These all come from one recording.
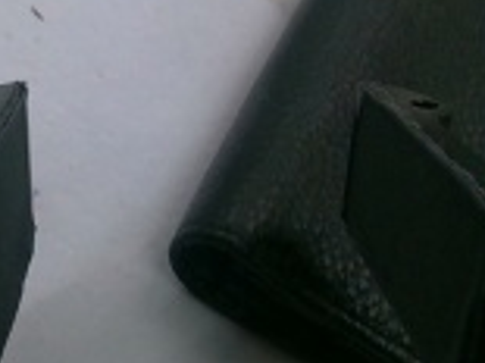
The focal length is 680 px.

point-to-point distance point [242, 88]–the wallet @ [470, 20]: 6.4 cm.
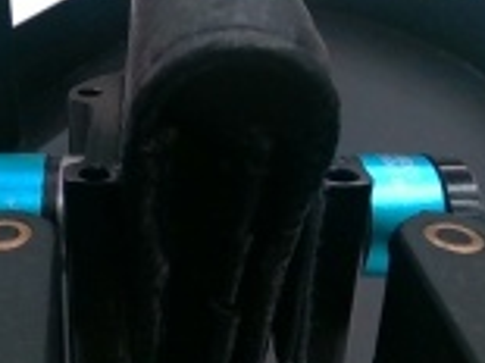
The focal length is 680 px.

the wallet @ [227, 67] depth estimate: 5.8 cm.
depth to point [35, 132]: 20.6 cm.
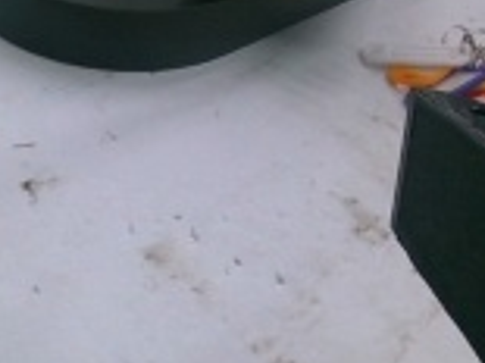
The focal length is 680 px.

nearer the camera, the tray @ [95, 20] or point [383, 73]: The tray @ [95, 20].
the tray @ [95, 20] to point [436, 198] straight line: 19.3 cm.
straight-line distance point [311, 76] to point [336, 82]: 1.1 cm.
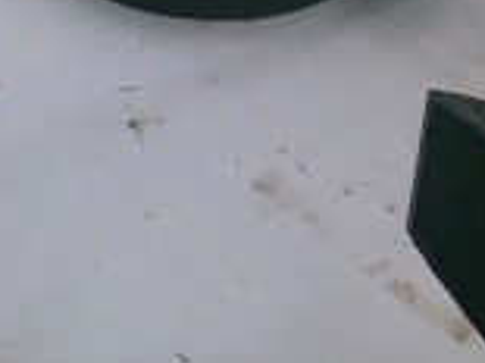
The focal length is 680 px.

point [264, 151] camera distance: 23.2 cm.
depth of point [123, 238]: 19.6 cm.
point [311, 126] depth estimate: 24.5 cm.
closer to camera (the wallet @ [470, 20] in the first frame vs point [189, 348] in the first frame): Point [189, 348] in the first frame.
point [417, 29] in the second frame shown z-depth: 26.5 cm.
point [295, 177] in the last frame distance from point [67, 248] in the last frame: 7.8 cm.
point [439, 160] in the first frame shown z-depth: 8.3 cm.
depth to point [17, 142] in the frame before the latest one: 23.8 cm.
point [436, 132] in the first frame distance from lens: 8.9 cm.
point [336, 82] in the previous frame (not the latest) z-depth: 30.7 cm.
